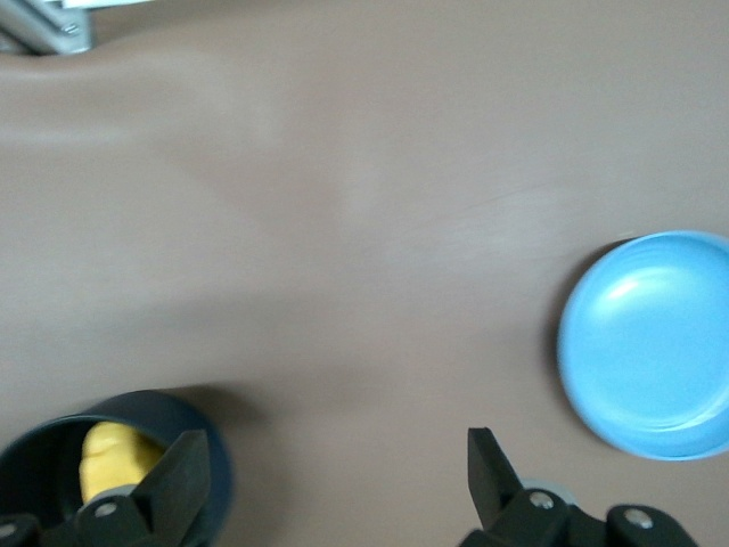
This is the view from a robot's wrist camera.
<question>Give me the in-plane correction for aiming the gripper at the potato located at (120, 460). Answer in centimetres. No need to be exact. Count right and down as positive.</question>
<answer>[-18, +11]</answer>
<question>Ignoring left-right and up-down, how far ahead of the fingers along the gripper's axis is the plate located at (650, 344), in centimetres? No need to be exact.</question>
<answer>23</answer>
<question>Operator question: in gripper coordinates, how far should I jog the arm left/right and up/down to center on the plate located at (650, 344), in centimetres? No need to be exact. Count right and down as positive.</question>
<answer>[+27, +3]</answer>
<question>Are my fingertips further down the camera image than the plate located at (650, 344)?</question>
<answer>yes</answer>
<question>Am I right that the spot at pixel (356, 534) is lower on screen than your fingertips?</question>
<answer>yes</answer>
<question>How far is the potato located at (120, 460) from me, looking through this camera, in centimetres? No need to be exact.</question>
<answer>35</answer>
